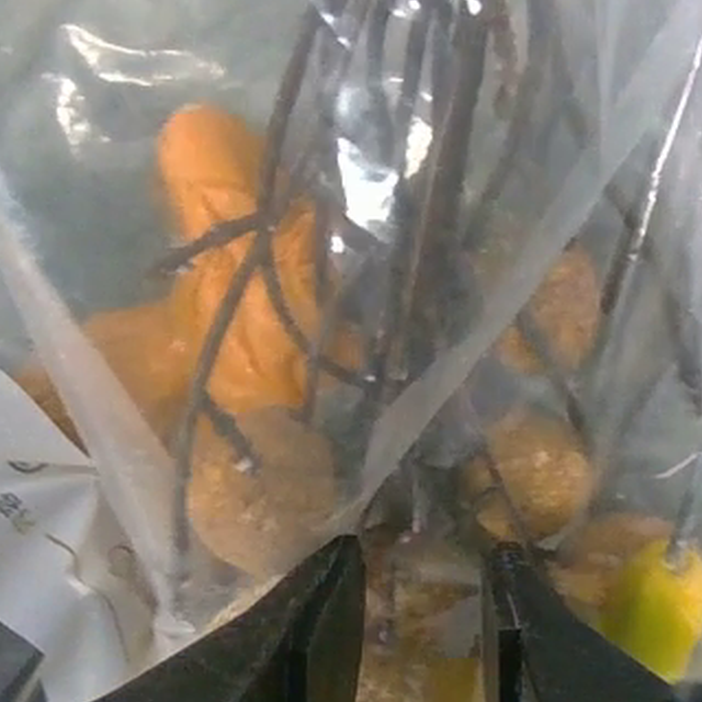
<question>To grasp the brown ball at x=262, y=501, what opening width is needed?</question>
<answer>0.026 m</answer>
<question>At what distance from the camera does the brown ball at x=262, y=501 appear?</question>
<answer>0.162 m</answer>
